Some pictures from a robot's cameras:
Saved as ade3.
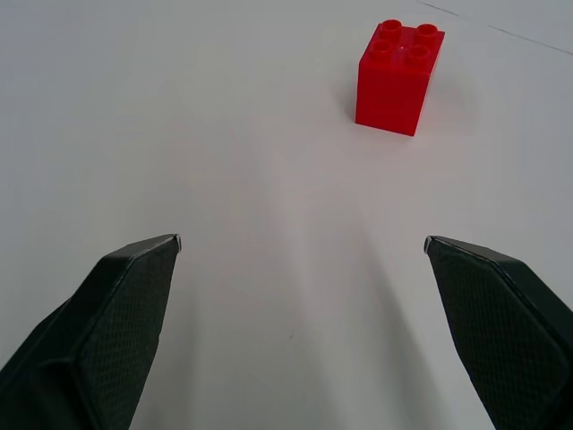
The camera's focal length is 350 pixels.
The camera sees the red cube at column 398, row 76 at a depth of 0.157 m.
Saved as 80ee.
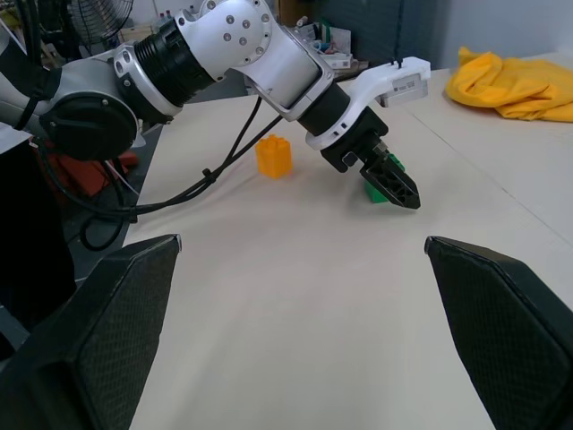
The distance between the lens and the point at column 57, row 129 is 0.263 m.
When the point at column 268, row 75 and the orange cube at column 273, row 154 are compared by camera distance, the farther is the orange cube at column 273, row 154.
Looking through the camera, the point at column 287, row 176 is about 0.429 m away.
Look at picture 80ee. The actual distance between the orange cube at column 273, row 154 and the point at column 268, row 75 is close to 0.123 m.
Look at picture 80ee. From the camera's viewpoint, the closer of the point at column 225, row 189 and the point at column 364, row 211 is the point at column 364, row 211.
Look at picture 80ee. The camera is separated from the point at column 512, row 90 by 0.505 m.
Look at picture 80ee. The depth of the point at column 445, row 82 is 0.658 m.
